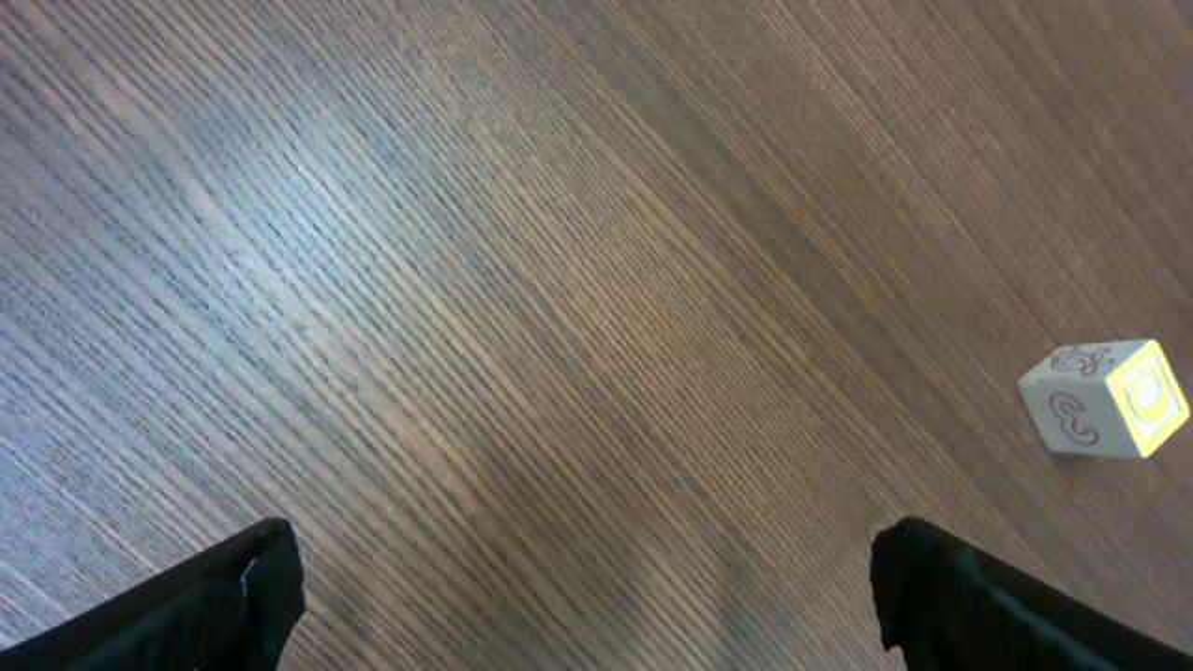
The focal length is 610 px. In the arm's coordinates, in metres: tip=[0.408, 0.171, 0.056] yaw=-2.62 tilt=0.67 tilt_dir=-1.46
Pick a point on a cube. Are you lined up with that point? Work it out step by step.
Cube: at (1104, 399)
Spot straight below the gripper: (515, 499)
Gap right in the picture ~ 0.187 m
Gap up in the picture ~ 0.029 m
Picture right, in the arm's axes = (cos(yaw), sin(yaw)) = (cos(-2.62), sin(-2.62)) = (-0.867, -0.498)
Picture up, in the arm's axes = (-sin(yaw), cos(yaw)) = (0.498, -0.867)
Move = gap right * picture right + gap up * picture up = 0.187 * (-0.867, -0.498) + 0.029 * (0.498, -0.867) = (-0.148, -0.118) m
Goal = tip + move = (0.408, 0.171) + (-0.148, -0.118) = (0.260, 0.053) m
Length of the move = sqrt((-0.148)**2 + (-0.118)**2) = 0.189 m
Lined up (within 0.02 m)? 0.189 >= 0.02, so no
